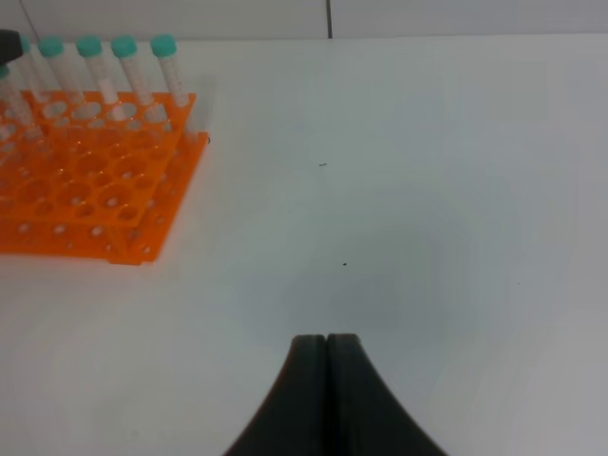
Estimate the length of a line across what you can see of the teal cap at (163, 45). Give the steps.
Real size ≈ 2.0 cm
Edge pixels: (152, 48), (175, 43)
Size in pixels = √((175 - 152)² + (48 - 43)²) = 24 px
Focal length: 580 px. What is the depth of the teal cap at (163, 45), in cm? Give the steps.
Depth = focal length · real size / size in pixels = 580 · 2.0 / 24 = 48.3 cm
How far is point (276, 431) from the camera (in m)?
0.081
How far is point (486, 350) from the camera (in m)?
0.417
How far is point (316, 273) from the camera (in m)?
0.473
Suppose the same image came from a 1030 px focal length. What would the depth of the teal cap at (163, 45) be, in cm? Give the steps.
Depth = focal length · real size / size in pixels = 1030 · 2.0 / 24 = 85.8 cm
